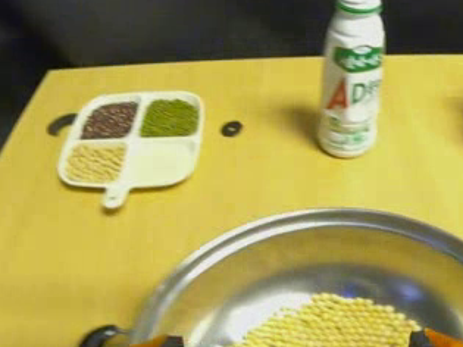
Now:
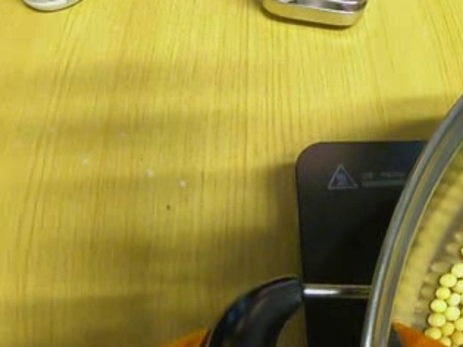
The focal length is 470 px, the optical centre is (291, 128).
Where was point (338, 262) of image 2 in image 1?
out of view
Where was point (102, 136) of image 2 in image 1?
hidden
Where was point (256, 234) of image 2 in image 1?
out of view
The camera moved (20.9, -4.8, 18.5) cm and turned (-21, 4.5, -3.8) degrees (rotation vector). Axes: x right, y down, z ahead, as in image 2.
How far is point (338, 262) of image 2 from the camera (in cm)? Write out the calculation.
Match in image 1: out of view, so can't triangulate
Depth by eye: about 18.4 cm
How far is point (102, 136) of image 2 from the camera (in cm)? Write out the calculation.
Match in image 1: hidden, so can't triangulate
Depth by eye: about 26.5 cm
